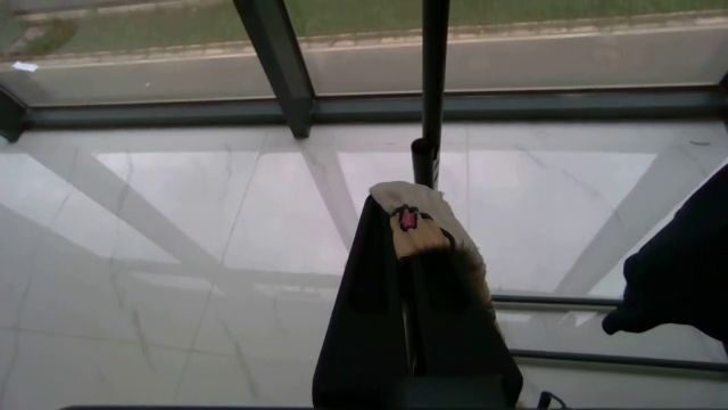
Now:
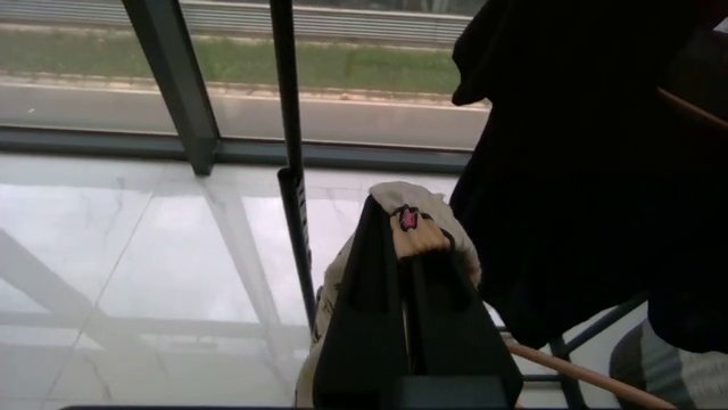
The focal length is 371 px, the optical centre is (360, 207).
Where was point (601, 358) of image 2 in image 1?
out of view
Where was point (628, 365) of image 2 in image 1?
out of view
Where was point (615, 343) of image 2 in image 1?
out of view
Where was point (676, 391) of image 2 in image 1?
out of view
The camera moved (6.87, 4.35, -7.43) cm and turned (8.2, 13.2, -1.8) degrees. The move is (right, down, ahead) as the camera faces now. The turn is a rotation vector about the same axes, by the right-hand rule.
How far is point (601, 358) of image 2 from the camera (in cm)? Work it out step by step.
Same point in image 1: out of view, so can't triangulate
Depth ≈ 116.0 cm
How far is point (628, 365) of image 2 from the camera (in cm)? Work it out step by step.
Same point in image 1: out of view, so can't triangulate
Depth ≈ 106.8 cm
